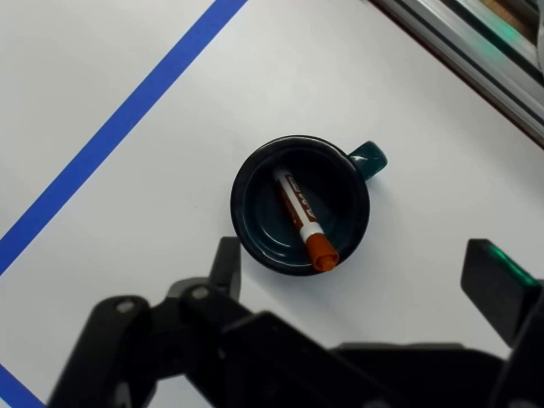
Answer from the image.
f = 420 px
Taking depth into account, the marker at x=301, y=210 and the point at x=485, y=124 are 20.6 cm apart.
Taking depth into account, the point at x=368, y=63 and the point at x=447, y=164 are 12.1 cm apart.
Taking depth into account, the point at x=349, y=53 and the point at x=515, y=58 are 14.2 cm apart.
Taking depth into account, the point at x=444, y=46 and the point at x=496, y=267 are 31.0 cm apart.
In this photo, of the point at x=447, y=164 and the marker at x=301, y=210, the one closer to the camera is the marker at x=301, y=210.
